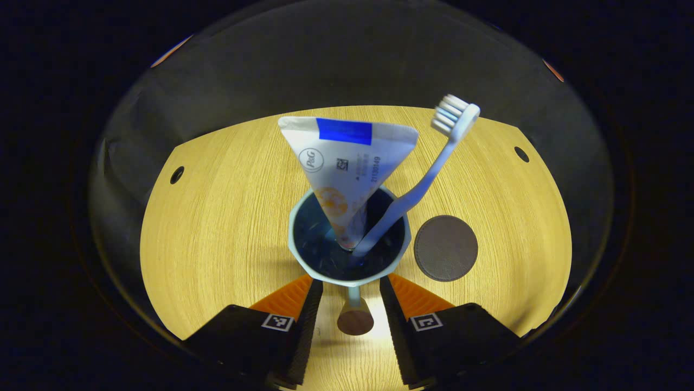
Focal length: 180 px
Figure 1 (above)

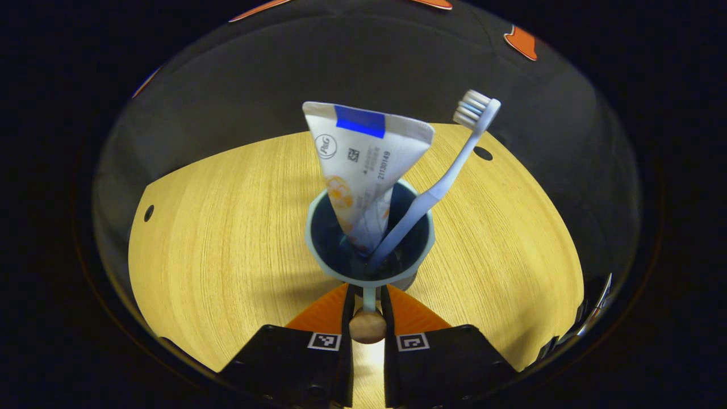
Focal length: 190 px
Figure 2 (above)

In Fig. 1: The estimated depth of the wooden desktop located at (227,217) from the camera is 12.6 inches.
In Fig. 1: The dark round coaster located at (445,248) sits 10.4 inches from the camera.
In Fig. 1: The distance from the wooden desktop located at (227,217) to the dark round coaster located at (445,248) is 17.8 inches.
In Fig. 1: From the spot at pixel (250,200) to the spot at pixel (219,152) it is 11.0 inches.
